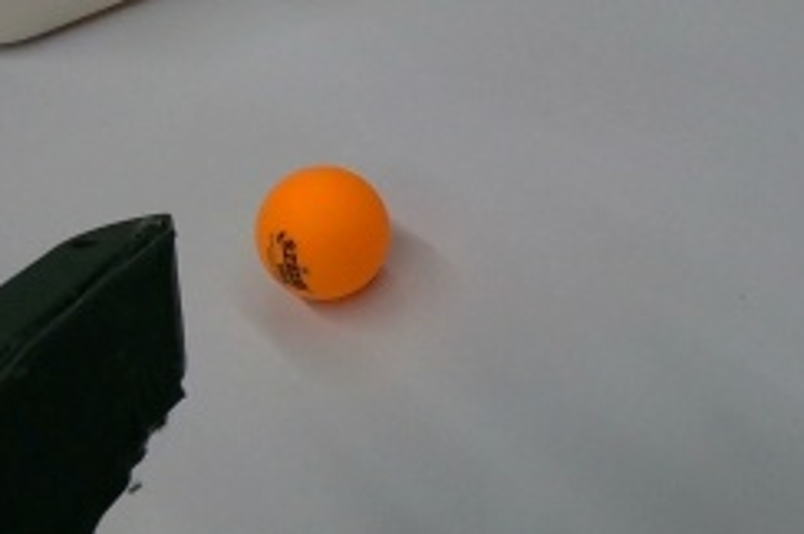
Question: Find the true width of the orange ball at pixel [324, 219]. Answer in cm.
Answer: About 3.9 centimetres.

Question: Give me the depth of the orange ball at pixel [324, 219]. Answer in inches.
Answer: About 8.0 inches.

